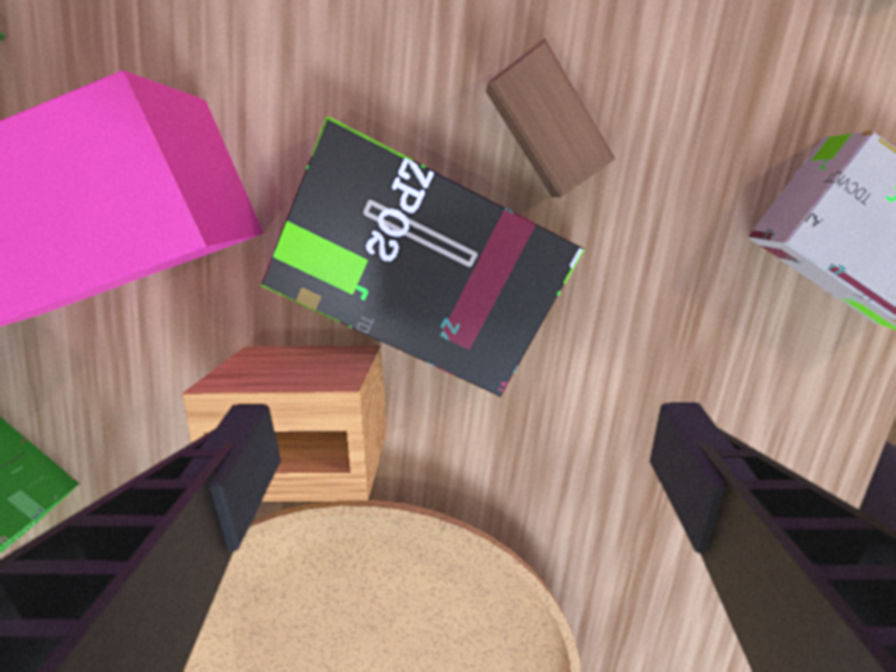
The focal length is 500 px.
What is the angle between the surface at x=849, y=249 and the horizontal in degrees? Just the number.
0
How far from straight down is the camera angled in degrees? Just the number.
16
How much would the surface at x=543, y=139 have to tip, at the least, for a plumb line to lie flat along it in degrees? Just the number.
90
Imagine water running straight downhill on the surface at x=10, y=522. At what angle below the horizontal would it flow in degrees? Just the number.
90
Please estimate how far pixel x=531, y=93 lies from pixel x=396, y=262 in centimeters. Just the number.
8
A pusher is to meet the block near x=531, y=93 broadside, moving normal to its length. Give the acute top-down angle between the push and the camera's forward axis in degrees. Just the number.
55
